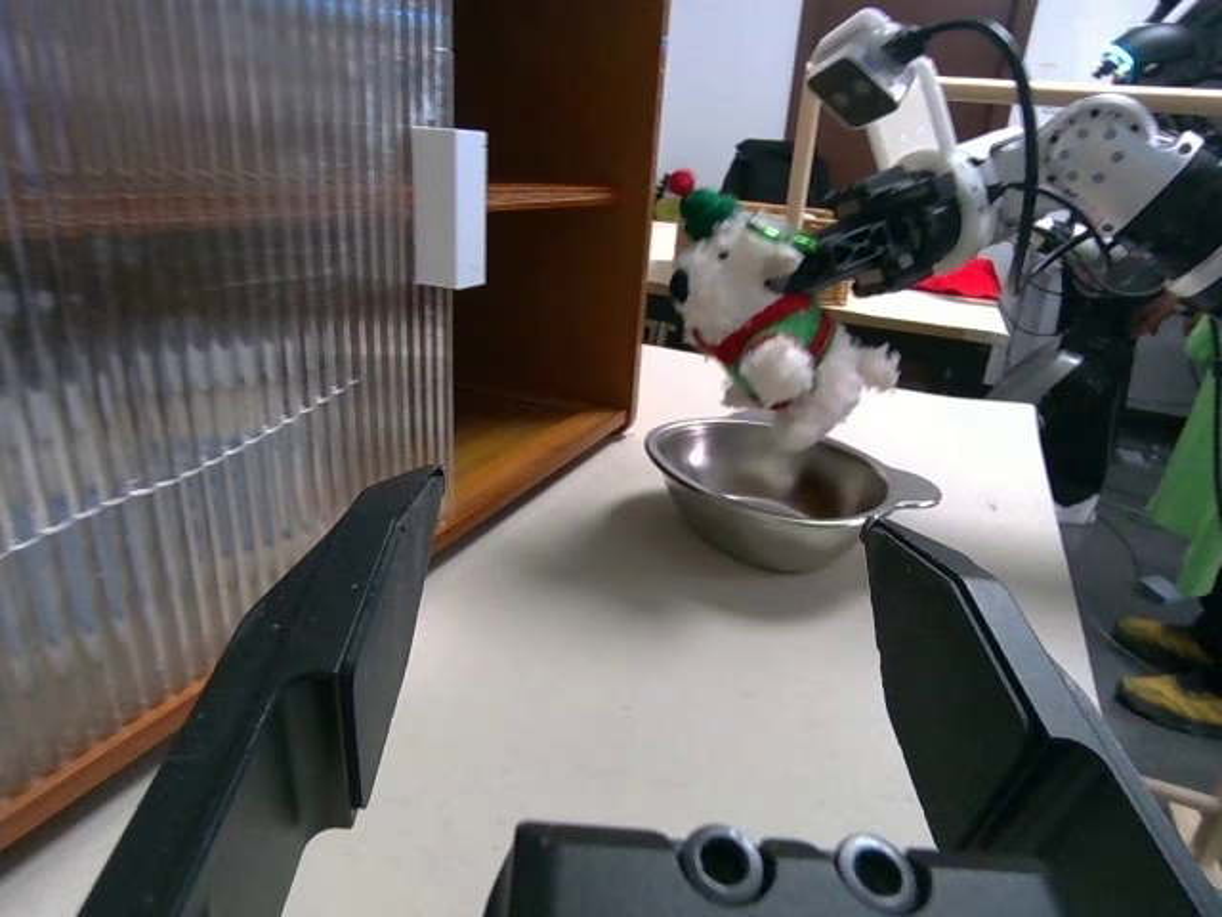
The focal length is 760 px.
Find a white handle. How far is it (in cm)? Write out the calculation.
Pixel: (451, 209)
Edge pixels: (449, 128), (449, 289)
Size in pixels = 289 - 128 = 161 px
True size ≈ 5.6 cm
Distance = focal length * true size / size in pixels = 760 * 5.6 / 161 = 26.4 cm
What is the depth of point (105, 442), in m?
0.19
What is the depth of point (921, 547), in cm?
9.4
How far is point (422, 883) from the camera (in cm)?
20.7
